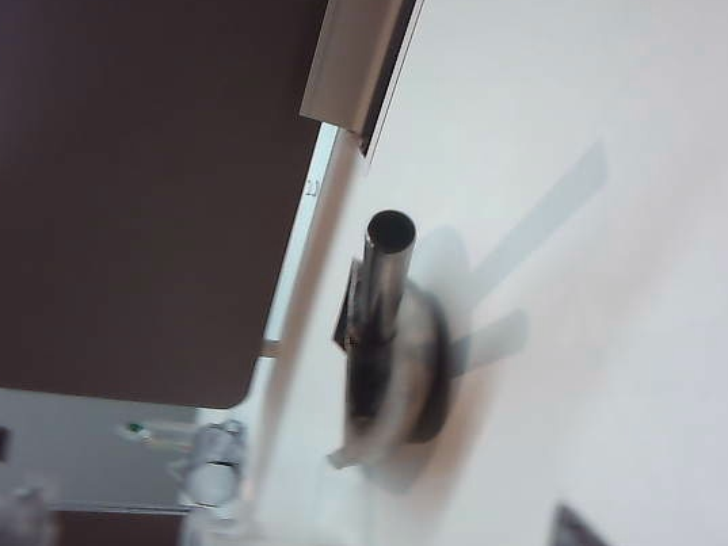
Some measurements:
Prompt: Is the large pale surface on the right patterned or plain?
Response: plain

Prompt: From the camera, how far is the spot at column 388, row 342 in inches? Answer in a sentence.
Response: The distance between the lens and the spot at column 388, row 342 is 12.2 in.

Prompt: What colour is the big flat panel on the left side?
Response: dark brown

Prompt: From this vantage point, how far off is the spot at pixel column 721, row 176 in inches? Answer in a sentence.
Response: The spot at pixel column 721, row 176 lies at roughly 7.4 in from the camera.

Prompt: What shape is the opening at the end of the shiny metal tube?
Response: round

Prompt: Of the spot at pixel column 530, row 369 and the spot at pixel column 111, row 159, which has the smaller depth? Answer in a sentence.
Response: The nearer to the camera, of the spot at pixel column 530, row 369 and the spot at pixel column 111, row 159, is the spot at pixel column 530, row 369.

